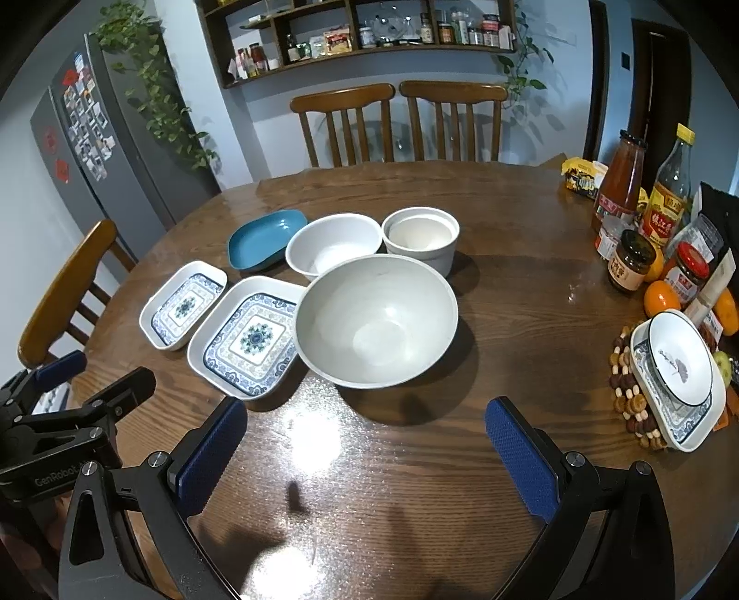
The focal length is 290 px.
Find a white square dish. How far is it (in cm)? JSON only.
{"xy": [242, 349], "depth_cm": 30.4}
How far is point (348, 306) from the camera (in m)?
0.289
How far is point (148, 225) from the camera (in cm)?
102.1
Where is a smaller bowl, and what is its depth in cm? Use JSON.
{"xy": [332, 240], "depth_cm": 37.3}
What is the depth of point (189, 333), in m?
0.325
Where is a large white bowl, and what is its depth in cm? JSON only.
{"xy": [375, 319], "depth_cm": 29.2}
